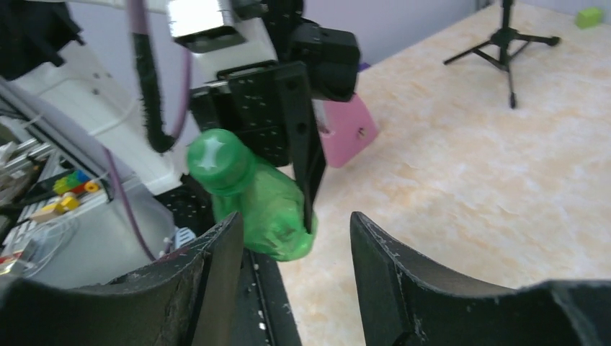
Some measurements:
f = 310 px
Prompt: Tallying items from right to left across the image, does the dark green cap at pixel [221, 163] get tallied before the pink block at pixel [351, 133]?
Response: no

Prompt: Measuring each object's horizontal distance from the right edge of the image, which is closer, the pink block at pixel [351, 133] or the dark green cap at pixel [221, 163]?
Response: the pink block

